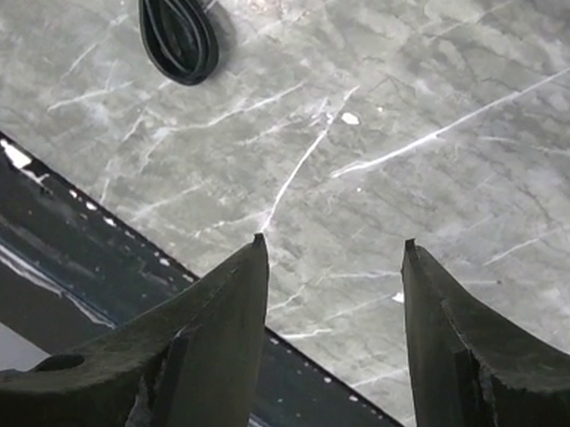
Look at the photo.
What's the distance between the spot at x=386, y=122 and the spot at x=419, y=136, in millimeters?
about 17 millimeters

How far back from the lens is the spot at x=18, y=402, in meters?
about 0.048 meters

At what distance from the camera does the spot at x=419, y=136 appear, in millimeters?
about 277 millimeters

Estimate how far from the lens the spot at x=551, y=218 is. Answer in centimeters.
about 28.0 centimeters

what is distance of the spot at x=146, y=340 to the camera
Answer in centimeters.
about 8.8 centimeters

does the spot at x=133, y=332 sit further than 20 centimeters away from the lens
no

